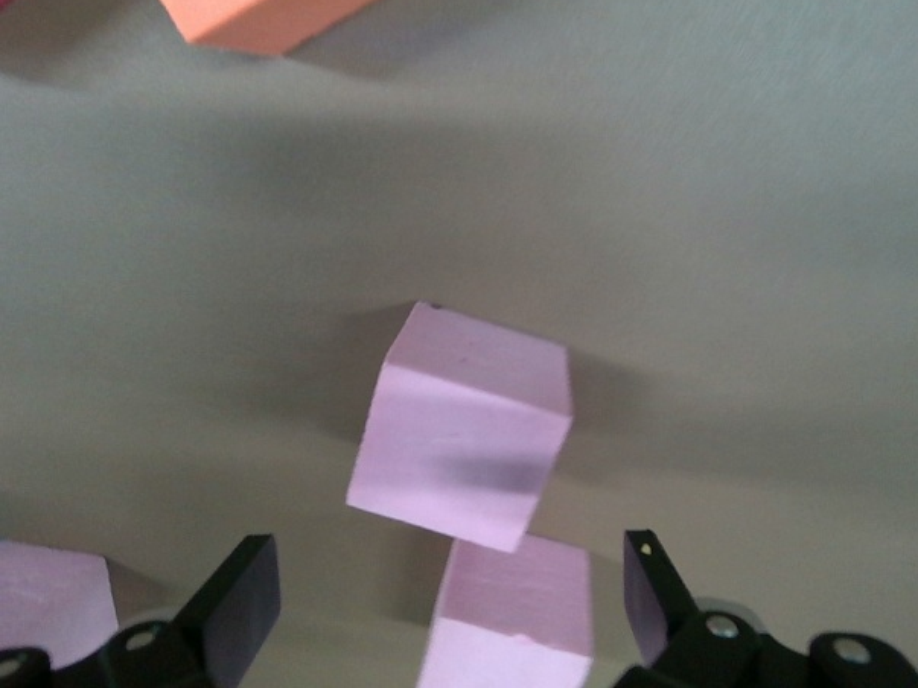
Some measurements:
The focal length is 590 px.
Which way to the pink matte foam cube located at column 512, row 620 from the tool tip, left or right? right
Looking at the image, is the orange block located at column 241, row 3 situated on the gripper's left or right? left
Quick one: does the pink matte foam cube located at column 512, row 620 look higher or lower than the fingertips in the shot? lower
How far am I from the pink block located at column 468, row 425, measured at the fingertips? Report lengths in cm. about 3.9 centimeters
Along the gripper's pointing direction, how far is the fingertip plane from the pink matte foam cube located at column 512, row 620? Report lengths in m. about 0.061 meters
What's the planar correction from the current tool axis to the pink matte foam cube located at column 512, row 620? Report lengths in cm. right: 2.0 centimeters, then down: 6.5 centimeters
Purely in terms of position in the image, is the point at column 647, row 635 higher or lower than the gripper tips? lower
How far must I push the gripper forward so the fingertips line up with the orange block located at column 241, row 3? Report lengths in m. about 0.008 meters
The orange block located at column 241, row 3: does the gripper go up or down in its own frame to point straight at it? up
